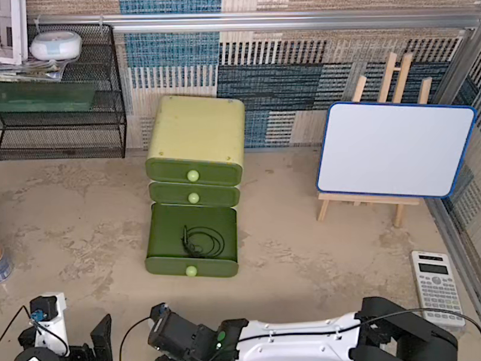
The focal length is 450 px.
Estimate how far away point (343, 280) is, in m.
0.987
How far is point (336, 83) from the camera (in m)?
1.122
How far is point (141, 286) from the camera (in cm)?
98.8
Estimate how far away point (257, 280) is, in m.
1.003
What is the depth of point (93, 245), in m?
1.047
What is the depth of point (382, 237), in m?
1.056
